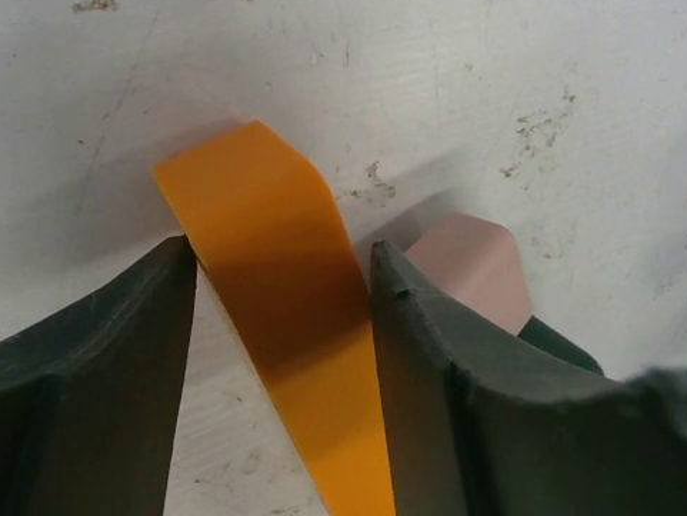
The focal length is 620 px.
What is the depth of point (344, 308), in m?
0.141
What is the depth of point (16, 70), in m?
0.140
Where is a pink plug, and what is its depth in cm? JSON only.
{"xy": [470, 259], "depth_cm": 17.1}
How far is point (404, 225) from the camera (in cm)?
20.6
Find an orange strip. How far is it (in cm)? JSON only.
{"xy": [277, 245], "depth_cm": 12.9}
